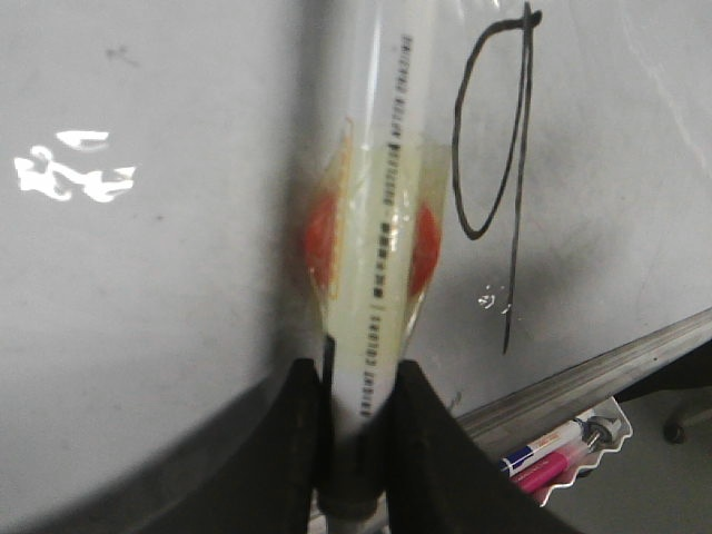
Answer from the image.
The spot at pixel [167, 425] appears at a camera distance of 113 millimetres.
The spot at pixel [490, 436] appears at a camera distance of 189 millimetres.
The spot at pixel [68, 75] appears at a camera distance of 90 millimetres.
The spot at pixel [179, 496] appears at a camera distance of 117 millimetres.
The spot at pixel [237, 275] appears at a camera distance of 117 millimetres.
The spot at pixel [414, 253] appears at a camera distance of 111 millimetres.
